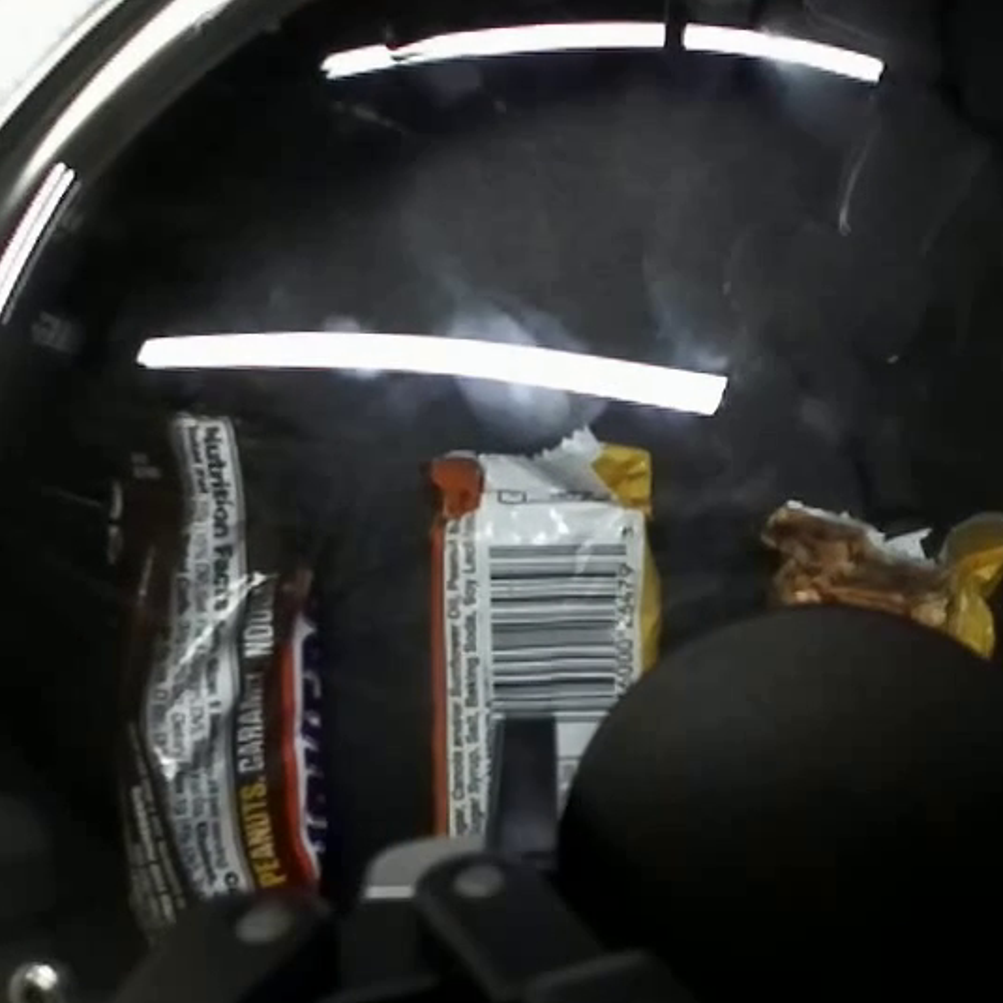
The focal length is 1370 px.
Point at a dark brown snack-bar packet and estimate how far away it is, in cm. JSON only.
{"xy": [224, 818], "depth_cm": 24.5}
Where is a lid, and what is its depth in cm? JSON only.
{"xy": [957, 250], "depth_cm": 25.5}
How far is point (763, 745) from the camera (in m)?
0.148
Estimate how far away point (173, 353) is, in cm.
25.2
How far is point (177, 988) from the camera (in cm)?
10.7
